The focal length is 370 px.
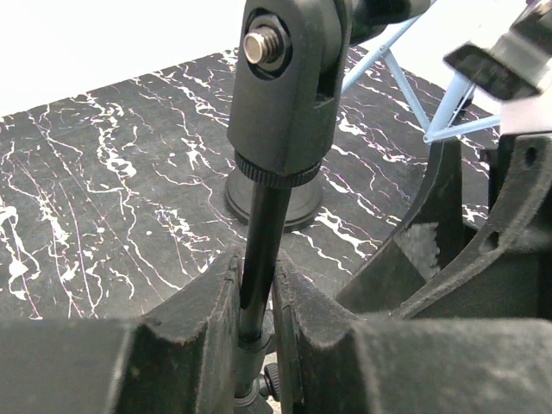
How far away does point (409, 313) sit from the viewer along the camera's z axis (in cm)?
15.0

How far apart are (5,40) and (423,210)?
1.755 feet

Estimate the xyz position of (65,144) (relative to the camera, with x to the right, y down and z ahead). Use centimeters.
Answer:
(-26.4, -7.8, 45.6)

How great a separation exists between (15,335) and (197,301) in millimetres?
57

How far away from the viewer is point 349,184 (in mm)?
465

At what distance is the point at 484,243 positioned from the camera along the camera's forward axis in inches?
5.72

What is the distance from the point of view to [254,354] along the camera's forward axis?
0.135 metres

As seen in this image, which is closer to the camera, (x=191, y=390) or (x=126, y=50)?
(x=191, y=390)

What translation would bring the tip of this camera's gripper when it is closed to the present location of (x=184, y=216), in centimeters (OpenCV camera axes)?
(-9.1, -0.8, 25.0)

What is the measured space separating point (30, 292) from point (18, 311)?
19 millimetres

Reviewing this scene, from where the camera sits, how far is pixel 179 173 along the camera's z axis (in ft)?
1.455

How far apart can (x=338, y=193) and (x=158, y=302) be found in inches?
9.46

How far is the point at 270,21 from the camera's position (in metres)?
0.072

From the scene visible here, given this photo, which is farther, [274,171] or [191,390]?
[274,171]

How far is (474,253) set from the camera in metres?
0.145

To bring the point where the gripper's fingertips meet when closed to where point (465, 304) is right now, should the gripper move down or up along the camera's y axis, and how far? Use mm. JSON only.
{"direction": "down", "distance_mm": 18}

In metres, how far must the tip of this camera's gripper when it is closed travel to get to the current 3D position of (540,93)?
0.139

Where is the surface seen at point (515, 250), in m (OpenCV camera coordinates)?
(0.086, 0.016, 0.135)

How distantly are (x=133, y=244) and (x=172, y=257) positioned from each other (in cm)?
4.3

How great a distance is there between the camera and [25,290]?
1.051 ft

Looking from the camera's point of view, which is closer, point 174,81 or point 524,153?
point 524,153

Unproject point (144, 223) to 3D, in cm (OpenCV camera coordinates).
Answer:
(-13.8, 1.8, 38.7)

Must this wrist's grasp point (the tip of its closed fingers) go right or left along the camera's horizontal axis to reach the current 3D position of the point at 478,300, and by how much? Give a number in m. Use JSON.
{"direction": "right", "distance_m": 0.085}

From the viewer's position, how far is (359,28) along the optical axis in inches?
3.17

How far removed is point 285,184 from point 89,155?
0.431m

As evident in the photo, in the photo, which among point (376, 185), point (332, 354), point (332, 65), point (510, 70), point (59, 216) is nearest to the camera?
point (332, 354)

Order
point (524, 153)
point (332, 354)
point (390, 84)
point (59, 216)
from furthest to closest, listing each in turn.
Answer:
point (390, 84) > point (59, 216) > point (524, 153) > point (332, 354)
